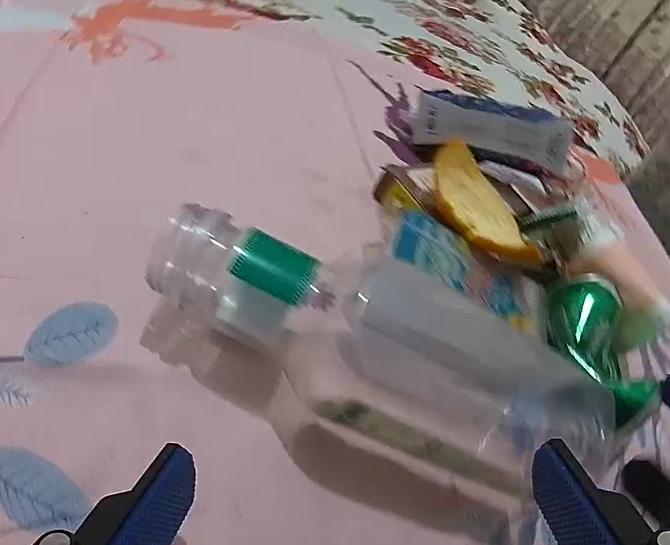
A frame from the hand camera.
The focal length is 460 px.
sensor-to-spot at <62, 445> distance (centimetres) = 14.3
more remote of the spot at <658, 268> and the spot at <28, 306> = spot at <658, 268>
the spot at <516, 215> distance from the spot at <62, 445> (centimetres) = 31.6
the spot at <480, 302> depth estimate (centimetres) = 23.6
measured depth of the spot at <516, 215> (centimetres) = 32.1
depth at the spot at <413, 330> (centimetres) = 16.5
